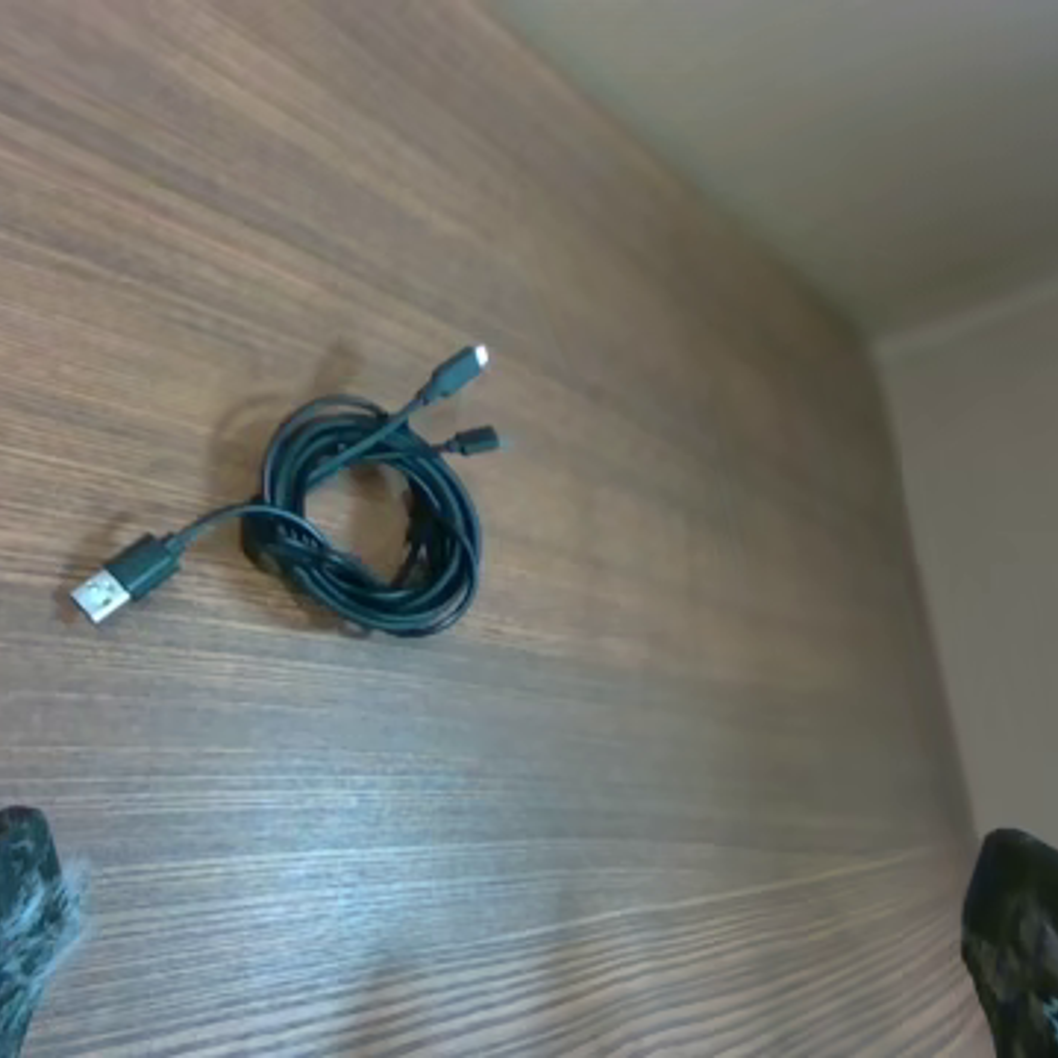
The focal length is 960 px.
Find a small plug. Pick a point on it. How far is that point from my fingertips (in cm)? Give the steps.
Where the fingertips would meet: pixel (518, 869), depth ≈ 9.5 cm
Small plug: pixel (136, 571), depth ≈ 28.3 cm
Ahead = object depth − fingertip depth = 28.3 − 9.5 = 18.8 cm
Right of the fingertips ≈ -11.5 cm
Down from the fingertips ≈ -2.2 cm
Total distance = √(ahead² + right² + down²) = √(18.8² + (-11.5)² + (-2.2)²) = 22.1 cm
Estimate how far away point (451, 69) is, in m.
0.515
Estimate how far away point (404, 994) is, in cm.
33.4
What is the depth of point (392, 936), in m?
0.336
